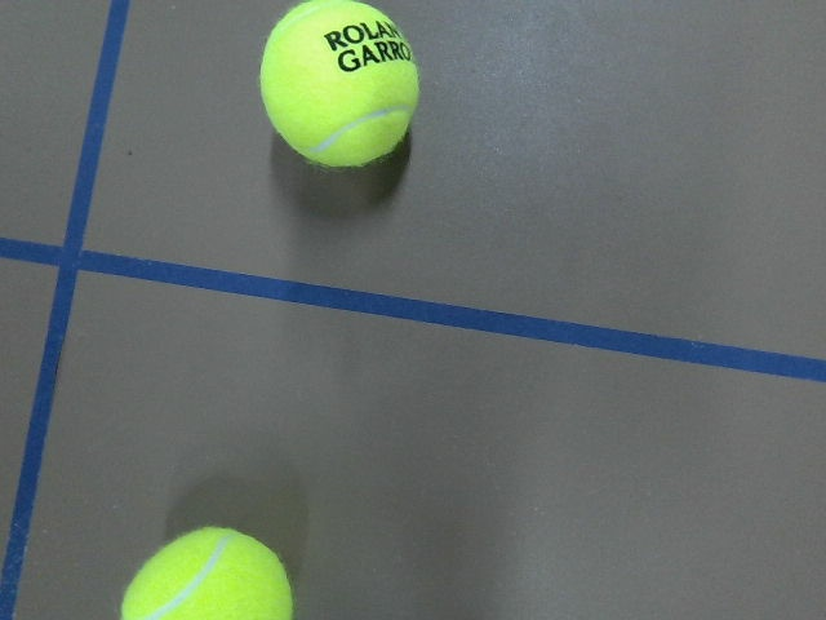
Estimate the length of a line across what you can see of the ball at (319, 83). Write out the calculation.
Real size ≈ 6.5 cm
Endpoints: (261, 83), (417, 83)
Size in pixels = 417 - 261 = 156 px
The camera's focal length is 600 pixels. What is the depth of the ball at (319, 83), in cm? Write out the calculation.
Depth = focal length * real size / size in pixels = 600 * 6.5 / 156 = 25.0 cm
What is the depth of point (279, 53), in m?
0.24
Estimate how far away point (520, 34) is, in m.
0.29
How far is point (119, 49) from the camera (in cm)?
30.7
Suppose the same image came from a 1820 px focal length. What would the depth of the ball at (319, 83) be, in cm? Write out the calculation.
Depth = focal length * real size / size in pixels = 1820 * 6.5 / 156 = 75.8 cm
